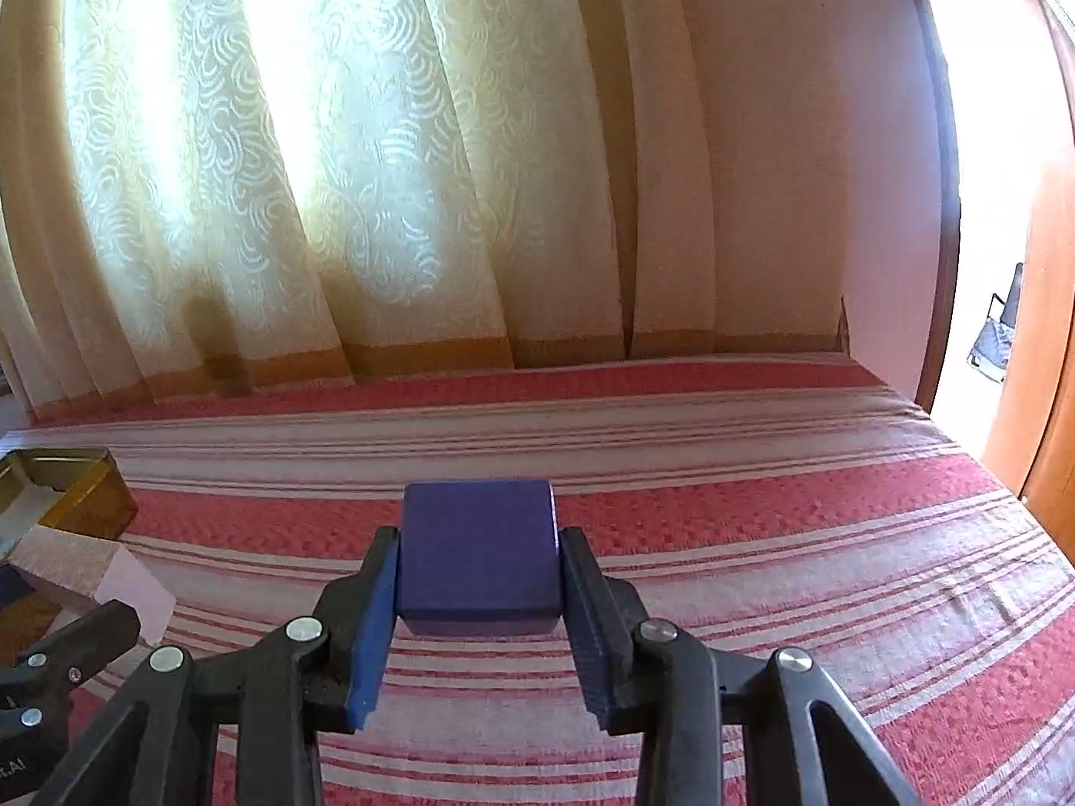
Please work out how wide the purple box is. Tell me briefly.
Maybe 38 mm.
